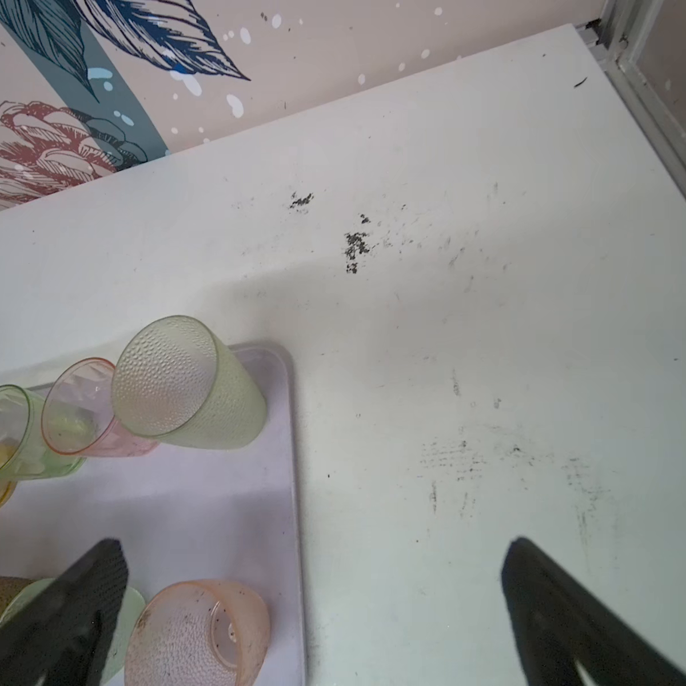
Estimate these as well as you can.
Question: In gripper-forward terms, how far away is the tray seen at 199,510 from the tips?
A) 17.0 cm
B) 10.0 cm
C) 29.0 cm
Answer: A

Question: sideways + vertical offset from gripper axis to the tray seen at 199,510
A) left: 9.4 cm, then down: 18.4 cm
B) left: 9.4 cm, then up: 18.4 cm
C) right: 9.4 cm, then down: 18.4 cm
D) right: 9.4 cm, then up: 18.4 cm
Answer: A

